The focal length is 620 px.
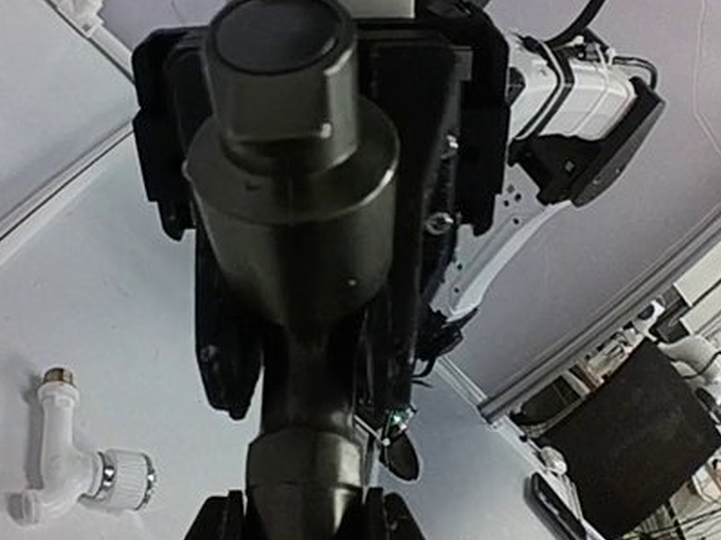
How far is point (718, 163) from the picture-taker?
769 millimetres

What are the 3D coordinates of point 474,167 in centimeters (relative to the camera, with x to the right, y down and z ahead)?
(3.4, -3.0, 17.7)

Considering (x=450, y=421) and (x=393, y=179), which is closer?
(x=393, y=179)

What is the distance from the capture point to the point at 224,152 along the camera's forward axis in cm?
8.1

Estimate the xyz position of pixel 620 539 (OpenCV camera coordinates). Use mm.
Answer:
(732, 762, 1523)

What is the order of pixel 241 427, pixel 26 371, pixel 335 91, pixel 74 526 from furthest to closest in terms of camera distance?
pixel 241 427 > pixel 26 371 > pixel 74 526 > pixel 335 91

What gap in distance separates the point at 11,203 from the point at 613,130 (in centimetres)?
49.1

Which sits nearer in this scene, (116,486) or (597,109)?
(116,486)

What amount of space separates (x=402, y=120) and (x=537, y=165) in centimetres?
39.9

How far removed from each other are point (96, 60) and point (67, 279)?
1.376ft

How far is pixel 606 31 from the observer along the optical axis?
2.388ft

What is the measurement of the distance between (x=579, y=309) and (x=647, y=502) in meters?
0.990

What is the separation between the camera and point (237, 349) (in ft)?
0.351

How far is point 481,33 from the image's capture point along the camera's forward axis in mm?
152

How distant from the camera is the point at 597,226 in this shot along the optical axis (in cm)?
82.7

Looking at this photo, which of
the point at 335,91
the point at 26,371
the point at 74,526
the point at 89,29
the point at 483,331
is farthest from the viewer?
the point at 483,331

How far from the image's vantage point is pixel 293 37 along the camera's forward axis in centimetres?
7.6

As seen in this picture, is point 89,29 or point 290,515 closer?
point 290,515

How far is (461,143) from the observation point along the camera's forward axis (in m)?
0.173

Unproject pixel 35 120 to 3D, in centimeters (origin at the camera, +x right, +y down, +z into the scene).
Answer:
(-33.0, -14.8, 55.1)

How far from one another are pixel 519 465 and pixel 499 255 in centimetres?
48.8

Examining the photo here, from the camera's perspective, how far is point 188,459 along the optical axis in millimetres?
440

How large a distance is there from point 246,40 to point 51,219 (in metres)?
0.481
